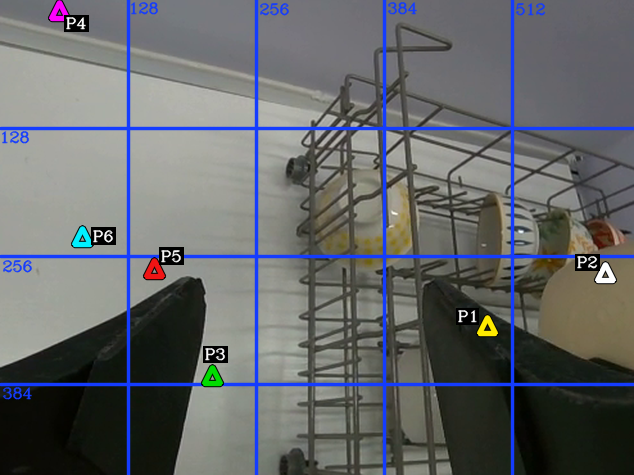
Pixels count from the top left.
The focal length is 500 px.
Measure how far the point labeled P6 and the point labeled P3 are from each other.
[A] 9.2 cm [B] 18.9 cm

B

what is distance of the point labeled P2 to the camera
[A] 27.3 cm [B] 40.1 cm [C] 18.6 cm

A

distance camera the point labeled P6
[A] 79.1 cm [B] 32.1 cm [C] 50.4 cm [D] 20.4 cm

C

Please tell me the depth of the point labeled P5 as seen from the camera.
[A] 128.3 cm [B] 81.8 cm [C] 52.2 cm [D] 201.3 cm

C

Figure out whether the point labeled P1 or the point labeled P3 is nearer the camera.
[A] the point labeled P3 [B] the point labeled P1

B

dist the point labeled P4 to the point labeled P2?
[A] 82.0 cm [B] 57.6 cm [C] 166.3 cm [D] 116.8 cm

B

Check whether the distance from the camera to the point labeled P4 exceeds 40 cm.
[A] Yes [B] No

A

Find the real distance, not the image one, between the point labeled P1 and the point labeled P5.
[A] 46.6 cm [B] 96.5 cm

A

